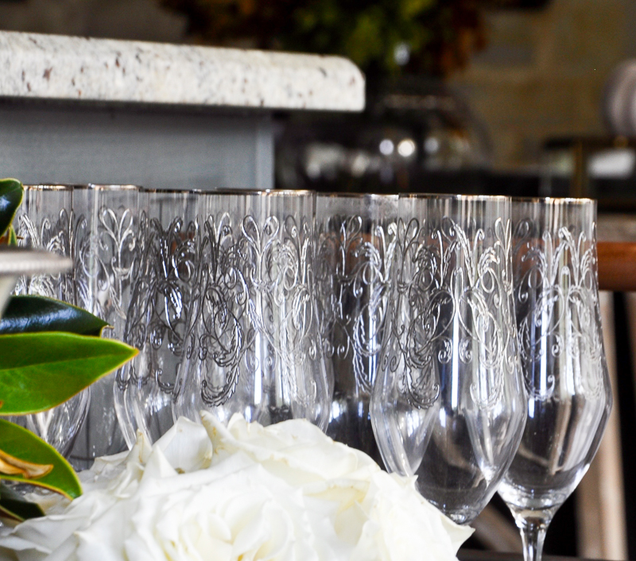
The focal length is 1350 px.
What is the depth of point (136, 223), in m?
0.658
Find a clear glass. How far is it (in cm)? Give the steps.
Position in the image: (450, 353)
Edges: (450, 517), (452, 198)
Size in the image = sqrt((452 - 450)^2 + (517 - 198)^2) = 319 px
Real size: about 14.5 cm
Distance = focal length * real size / size in the image = 1350 * 14.5 / 319 = 61.4 cm
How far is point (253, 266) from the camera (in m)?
0.591
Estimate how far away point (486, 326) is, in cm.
60.9
